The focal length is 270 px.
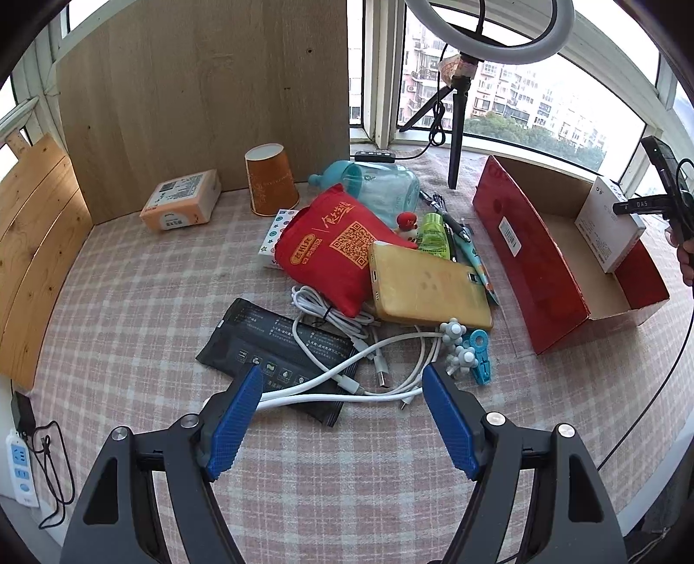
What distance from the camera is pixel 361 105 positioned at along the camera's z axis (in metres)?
0.410

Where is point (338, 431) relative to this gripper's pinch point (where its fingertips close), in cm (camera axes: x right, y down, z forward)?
(-0.3, 8.0, 7.1)

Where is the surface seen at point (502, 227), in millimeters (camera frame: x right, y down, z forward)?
(198, -82, 281)

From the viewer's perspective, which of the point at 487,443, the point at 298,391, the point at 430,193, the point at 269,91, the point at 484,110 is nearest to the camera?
the point at 487,443

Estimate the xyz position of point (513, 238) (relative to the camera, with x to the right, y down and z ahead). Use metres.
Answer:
(0.199, -0.065, 0.261)

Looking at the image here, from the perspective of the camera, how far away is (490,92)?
36.6cm

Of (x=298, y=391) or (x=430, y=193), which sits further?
(x=430, y=193)

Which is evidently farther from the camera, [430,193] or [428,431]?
[430,193]

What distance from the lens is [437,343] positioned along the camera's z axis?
0.215m

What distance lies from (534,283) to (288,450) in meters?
0.289

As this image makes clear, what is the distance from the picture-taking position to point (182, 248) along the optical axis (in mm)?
316

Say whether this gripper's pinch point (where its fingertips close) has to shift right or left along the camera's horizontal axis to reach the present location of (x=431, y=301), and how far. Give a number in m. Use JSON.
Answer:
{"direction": "right", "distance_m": 0.075}

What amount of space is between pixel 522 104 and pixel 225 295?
0.680 m

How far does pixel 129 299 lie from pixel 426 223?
397mm

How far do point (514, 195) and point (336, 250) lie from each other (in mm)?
219

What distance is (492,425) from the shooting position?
0.067m

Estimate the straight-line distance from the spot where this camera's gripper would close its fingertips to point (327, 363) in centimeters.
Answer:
9.3

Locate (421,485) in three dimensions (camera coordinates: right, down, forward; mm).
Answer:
(65, 159, 172)

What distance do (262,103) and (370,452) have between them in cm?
42.6

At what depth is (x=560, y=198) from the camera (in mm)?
326

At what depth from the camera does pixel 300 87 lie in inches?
10.85

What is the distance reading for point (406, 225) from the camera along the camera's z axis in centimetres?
27.4

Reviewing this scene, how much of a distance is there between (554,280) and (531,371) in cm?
9.8

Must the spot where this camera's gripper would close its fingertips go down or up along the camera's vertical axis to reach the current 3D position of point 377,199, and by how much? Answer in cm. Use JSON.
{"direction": "up", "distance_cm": 13.8}

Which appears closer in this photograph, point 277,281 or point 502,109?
point 277,281

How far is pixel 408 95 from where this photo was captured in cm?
38.7

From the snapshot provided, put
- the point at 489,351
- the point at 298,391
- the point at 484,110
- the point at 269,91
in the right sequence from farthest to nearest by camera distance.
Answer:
the point at 484,110 > the point at 269,91 > the point at 489,351 > the point at 298,391
